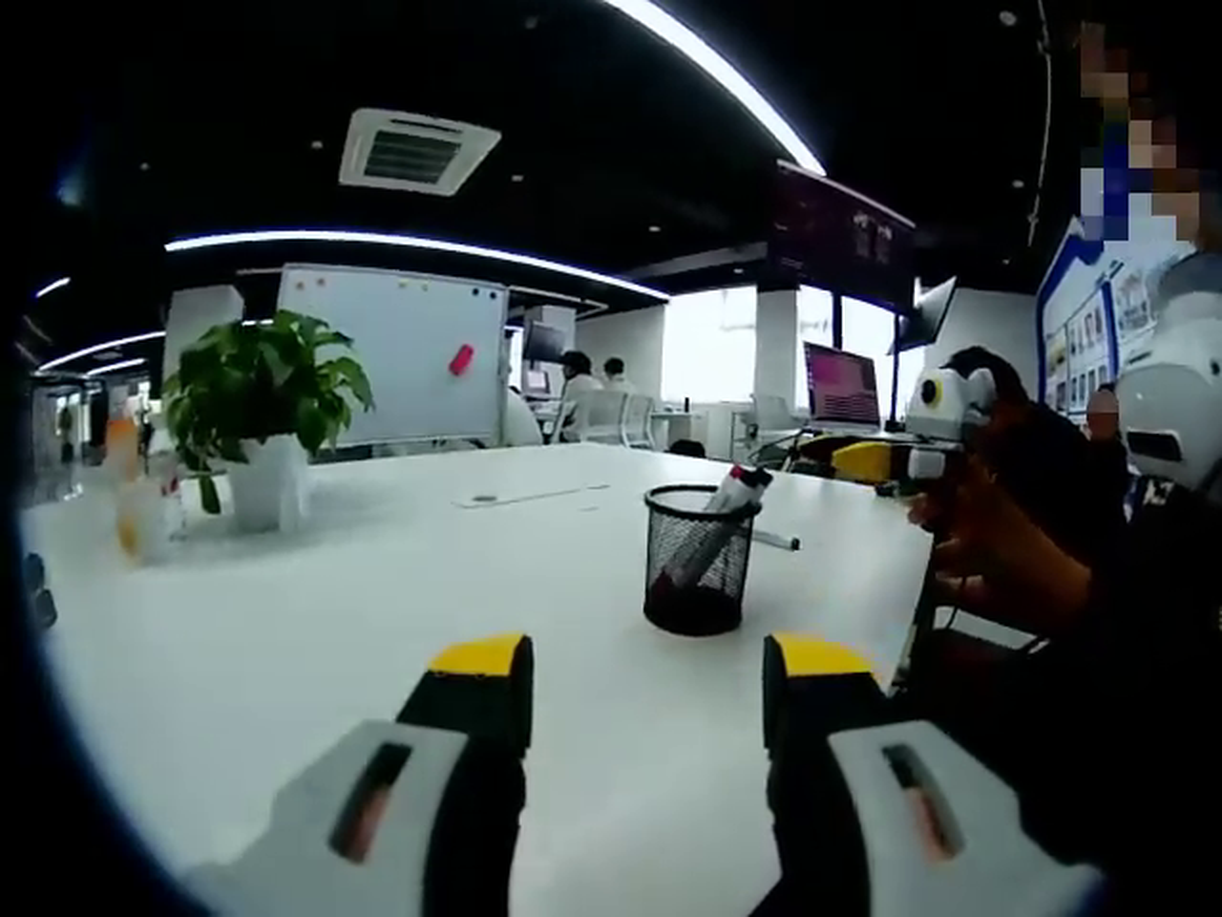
the pen holder width, estimated ... 7.4 cm
the whiteboard near (409,323) ↔ the pen holder near (697,549) distance ... 134.7 cm
